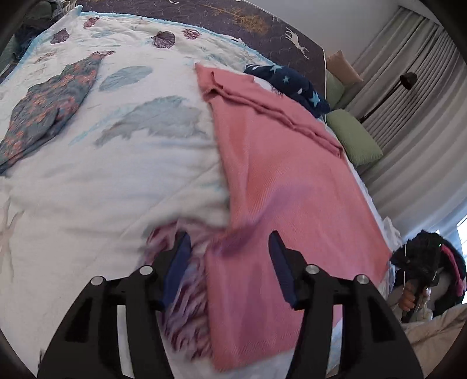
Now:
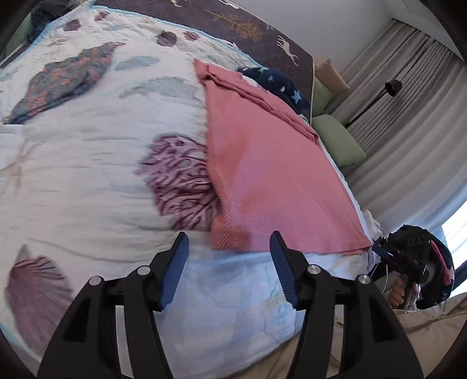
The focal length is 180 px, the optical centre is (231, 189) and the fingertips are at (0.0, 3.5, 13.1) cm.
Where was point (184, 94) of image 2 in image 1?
[182, 128]
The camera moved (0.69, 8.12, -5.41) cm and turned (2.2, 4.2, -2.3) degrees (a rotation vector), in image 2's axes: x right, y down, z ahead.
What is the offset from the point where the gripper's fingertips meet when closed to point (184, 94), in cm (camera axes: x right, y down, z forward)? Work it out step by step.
Match in image 1: (182, 128)
Lens distortion: too large to triangulate
Depth ~ 24.1 cm
Right of the camera ~ -7.2 cm
Down from the camera ~ -14.6 cm
Offset = (right, down, depth) - fingertips = (-7.2, -14.6, 24.1) - (0.0, 3.5, 13.1) = (-7.2, -18.1, 11.0) cm
Between the fingers? no
